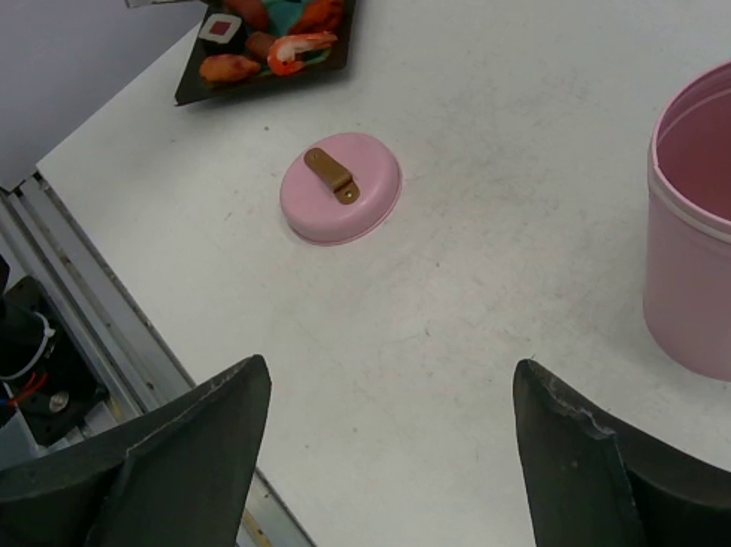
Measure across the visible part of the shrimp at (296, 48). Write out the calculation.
Actual span ~ 5.9 cm
Endpoints: (270, 69), (317, 33)
Span in the image = sqrt((317 - 270)**2 + (69 - 33)**2) = 59 px
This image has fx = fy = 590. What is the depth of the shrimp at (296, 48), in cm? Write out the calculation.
Distance from the camera = focal length * actual span / span in the image = 590 * 5.9 / 59 = 59.0 cm
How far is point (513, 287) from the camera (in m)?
0.427
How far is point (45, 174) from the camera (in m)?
0.690
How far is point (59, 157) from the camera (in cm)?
69.6
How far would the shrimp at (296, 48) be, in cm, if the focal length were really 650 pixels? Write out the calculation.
Distance from the camera = focal length * actual span / span in the image = 650 * 5.9 / 59 = 65.0 cm
